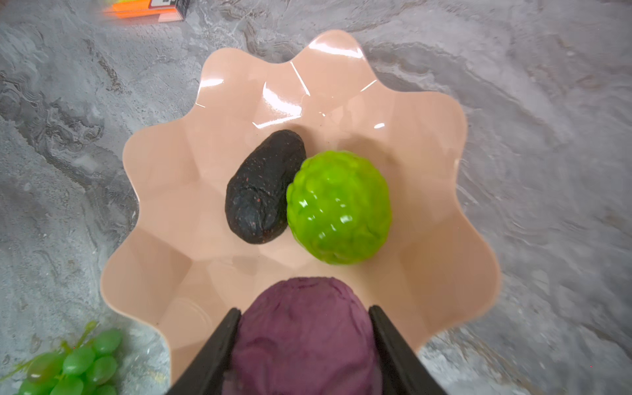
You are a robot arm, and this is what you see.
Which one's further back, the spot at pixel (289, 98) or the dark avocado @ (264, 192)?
the spot at pixel (289, 98)

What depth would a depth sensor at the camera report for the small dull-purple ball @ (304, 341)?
approximately 0.068 m

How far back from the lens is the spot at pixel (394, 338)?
approximately 0.076 m

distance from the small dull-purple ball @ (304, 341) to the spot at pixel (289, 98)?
approximately 0.180 m

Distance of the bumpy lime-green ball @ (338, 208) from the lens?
approximately 0.132 m

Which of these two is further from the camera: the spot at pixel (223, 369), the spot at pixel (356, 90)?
the spot at pixel (356, 90)

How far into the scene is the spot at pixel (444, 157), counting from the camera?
approximately 0.146 m

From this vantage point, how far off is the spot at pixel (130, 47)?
approximately 0.300 m

